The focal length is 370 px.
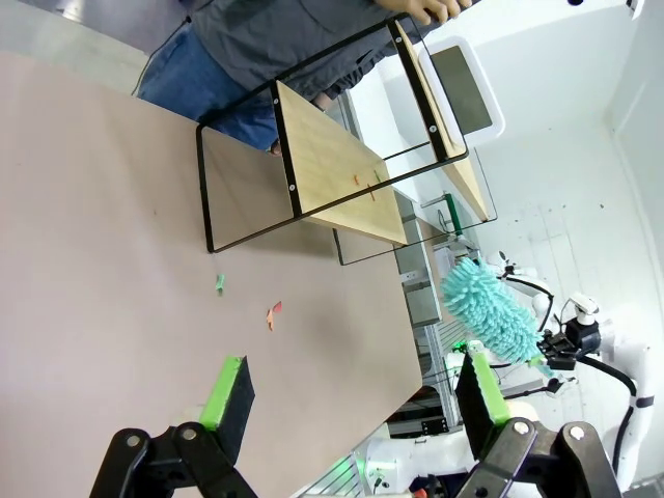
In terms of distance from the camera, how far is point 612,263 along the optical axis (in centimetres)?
347.1

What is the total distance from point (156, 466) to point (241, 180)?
1.996ft

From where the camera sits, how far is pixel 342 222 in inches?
21.46

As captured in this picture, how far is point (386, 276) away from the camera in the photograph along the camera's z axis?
1.17 meters

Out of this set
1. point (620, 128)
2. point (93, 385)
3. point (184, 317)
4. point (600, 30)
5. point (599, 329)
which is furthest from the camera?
point (620, 128)

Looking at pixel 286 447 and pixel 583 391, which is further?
pixel 583 391

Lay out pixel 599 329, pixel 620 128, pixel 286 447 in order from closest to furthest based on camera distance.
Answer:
pixel 286 447 → pixel 599 329 → pixel 620 128

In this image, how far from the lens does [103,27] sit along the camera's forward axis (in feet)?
4.56

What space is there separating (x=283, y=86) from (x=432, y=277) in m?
2.02

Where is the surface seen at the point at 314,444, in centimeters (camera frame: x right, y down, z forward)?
(-4.3, 30.8, 60.6)

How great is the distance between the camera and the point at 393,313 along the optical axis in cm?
113.8

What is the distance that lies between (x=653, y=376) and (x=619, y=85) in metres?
3.88

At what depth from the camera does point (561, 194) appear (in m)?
3.84

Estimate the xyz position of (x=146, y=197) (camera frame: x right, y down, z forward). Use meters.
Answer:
(-0.256, -0.094, 0.447)

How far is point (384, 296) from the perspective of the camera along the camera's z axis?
3.635 ft

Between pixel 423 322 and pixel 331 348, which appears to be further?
pixel 423 322

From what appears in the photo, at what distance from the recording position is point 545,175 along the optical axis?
3946 millimetres

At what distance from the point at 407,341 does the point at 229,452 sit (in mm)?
1114

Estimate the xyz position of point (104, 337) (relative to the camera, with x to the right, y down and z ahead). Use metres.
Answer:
(-0.252, 0.074, 0.342)

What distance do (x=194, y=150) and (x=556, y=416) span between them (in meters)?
4.54

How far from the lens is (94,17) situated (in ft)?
4.39

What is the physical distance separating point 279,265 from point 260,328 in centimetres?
14.0

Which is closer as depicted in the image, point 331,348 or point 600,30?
point 331,348
